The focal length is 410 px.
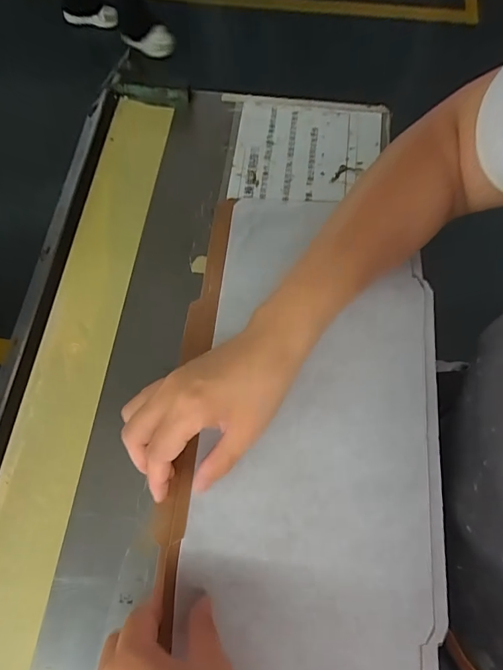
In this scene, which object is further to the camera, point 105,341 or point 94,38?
point 94,38

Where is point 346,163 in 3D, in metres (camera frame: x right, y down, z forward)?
(0.091, -0.157, 0.452)

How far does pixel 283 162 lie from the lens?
451mm

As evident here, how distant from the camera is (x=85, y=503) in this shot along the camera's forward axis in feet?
0.92

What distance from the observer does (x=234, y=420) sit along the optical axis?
26.1 centimetres

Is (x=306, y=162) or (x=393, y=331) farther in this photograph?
(x=306, y=162)

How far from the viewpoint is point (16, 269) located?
152.7 cm

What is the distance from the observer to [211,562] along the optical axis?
25.5 centimetres

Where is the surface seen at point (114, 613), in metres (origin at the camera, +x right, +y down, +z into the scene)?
(-0.094, 0.189, 0.242)

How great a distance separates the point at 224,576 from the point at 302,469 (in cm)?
9.4

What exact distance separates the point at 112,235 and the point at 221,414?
0.24 metres

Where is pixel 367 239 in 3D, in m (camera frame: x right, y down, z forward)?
(0.082, -0.062, 0.321)

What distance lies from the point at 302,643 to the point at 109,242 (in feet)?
1.24

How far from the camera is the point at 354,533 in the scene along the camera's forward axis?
0.27 meters

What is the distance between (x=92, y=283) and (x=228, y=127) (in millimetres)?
212

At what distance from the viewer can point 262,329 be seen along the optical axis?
28.4 cm

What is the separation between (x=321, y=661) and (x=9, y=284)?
166.7 centimetres

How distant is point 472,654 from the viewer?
0.32m

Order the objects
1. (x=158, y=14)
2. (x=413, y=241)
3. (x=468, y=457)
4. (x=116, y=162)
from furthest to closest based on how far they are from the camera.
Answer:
(x=158, y=14), (x=116, y=162), (x=413, y=241), (x=468, y=457)

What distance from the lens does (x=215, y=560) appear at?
0.26m

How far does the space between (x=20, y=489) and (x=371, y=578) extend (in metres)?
0.26

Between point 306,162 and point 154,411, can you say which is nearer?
point 154,411

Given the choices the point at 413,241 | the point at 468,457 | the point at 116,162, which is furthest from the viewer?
the point at 116,162
